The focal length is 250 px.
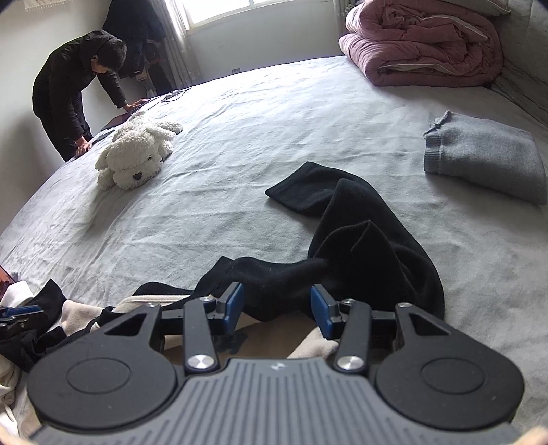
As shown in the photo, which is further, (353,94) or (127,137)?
(353,94)

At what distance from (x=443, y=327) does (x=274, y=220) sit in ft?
0.836

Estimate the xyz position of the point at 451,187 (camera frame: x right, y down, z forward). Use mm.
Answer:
(231, -52, 275)

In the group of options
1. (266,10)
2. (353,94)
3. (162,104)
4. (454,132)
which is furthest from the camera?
(266,10)

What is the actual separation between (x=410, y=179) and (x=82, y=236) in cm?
58.7

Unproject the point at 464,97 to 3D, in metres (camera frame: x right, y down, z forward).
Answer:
(0.512, -0.353, 0.480)

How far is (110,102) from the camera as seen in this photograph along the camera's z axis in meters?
1.829

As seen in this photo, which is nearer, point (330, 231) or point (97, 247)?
point (330, 231)

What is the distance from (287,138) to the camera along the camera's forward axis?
1.524ft

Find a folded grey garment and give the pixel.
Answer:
[486,157]

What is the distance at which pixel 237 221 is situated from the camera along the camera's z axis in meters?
0.324

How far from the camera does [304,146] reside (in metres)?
0.428

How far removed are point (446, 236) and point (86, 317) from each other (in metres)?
0.439

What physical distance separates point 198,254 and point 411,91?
2.204 ft

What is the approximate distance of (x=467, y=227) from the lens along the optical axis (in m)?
0.230

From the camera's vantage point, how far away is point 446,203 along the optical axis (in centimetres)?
26.1

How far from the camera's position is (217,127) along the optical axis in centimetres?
60.4

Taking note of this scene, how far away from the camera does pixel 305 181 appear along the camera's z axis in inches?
13.36

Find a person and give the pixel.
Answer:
(69,89)
